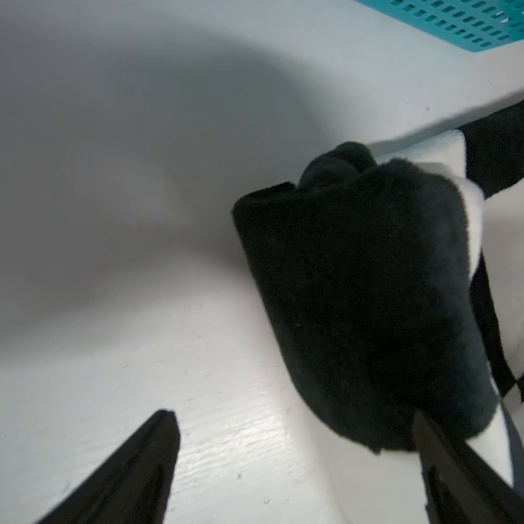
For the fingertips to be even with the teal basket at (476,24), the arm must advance 191mm.
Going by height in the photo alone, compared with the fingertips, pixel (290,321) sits higher.
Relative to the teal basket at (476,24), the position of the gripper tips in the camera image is lower.
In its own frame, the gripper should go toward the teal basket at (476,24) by 125mm to the right and 132mm up.
